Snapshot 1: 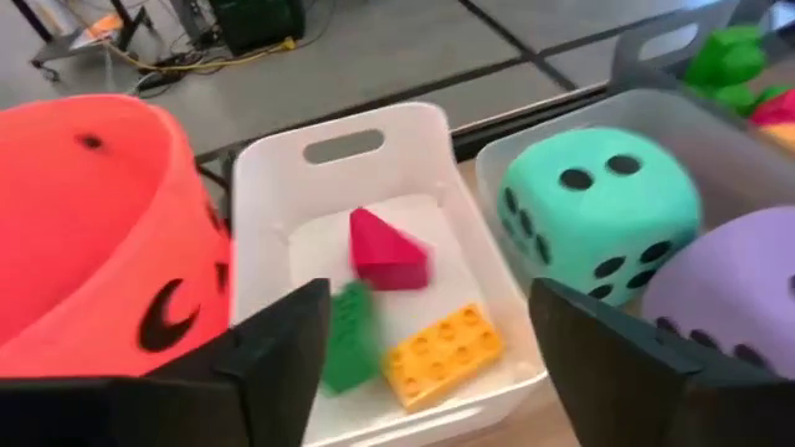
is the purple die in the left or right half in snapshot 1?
right
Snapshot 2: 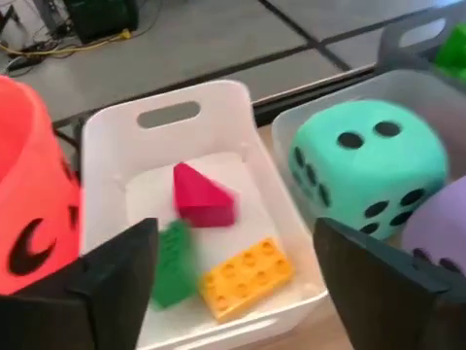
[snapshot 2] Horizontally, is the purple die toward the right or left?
right
